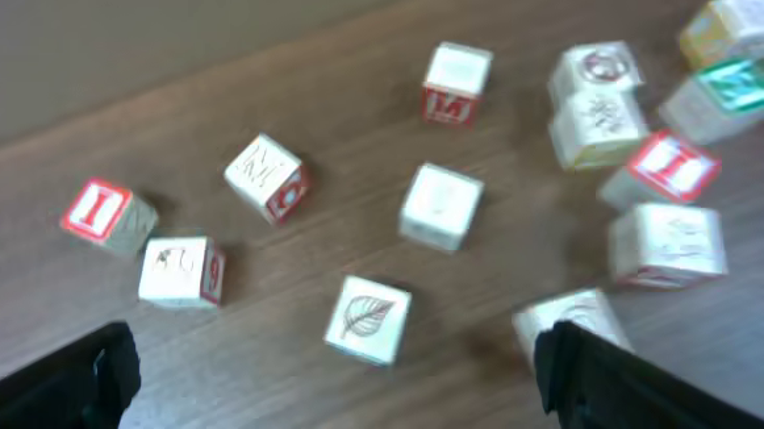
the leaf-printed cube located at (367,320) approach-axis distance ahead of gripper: 0.074 m.
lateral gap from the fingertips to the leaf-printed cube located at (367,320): Right by 0.011 m.
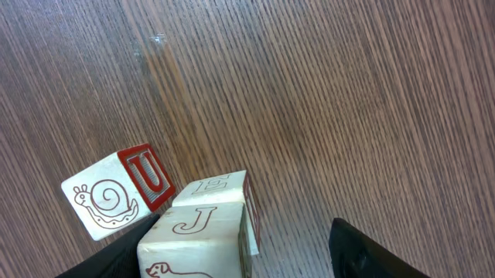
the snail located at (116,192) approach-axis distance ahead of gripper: 0.013 m.
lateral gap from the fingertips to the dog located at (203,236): Left by 0.012 m.
